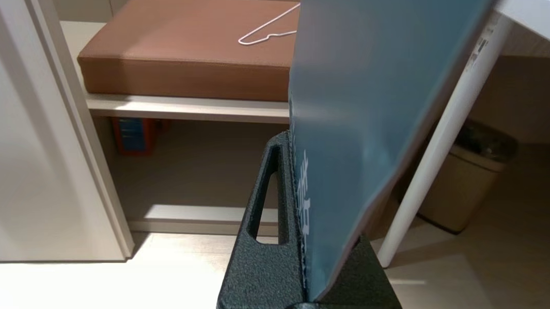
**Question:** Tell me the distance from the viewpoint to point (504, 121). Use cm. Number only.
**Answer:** 139

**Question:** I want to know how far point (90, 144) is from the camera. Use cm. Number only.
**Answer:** 65

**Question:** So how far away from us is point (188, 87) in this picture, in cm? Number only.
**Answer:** 73

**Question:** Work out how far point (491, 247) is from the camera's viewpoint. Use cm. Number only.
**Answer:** 102

